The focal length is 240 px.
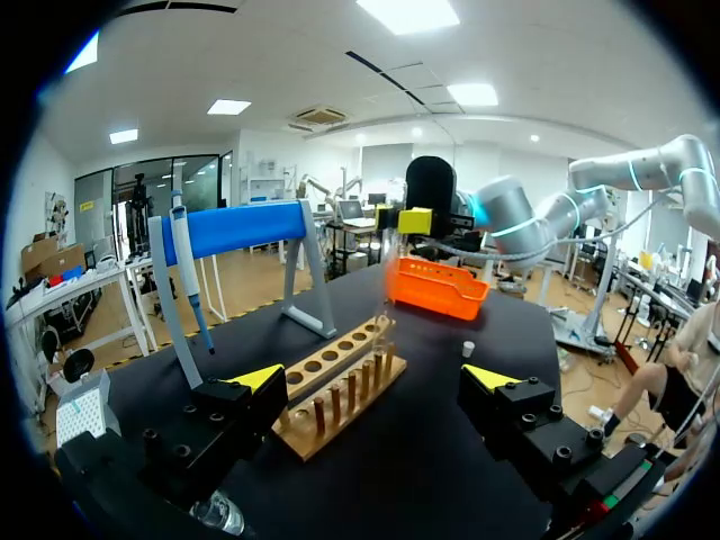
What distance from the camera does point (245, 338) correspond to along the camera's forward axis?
0.45 metres

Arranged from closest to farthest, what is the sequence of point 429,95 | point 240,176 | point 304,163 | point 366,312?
1. point 366,312
2. point 429,95
3. point 240,176
4. point 304,163

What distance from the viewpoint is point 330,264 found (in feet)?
10.18

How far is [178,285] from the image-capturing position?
8.246 feet

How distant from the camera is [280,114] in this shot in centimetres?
317.1

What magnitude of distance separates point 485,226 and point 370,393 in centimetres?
36.4

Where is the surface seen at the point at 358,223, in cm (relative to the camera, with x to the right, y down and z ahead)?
(-13.7, -58.1, 232.7)

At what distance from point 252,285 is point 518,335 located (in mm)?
2854

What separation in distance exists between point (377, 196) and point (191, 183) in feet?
15.27

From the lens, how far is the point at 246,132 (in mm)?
3608

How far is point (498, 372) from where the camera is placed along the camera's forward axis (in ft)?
1.24

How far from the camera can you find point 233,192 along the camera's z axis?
409.6 centimetres

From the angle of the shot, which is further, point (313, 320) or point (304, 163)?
point (304, 163)

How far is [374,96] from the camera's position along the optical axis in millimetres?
2684

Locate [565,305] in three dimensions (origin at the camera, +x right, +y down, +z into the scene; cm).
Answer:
(257.3, 31.5, 241.1)

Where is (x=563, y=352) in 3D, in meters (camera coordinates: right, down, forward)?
(1.605, 0.596, 1.470)

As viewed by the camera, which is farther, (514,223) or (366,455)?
(514,223)

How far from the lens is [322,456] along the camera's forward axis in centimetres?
22.8

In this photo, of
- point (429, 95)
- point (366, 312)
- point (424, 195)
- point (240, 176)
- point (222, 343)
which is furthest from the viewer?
point (240, 176)

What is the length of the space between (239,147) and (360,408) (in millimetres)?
5079

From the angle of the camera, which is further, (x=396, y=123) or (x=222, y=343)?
(x=396, y=123)

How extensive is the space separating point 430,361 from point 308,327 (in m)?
0.27

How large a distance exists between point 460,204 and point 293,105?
390.3 centimetres
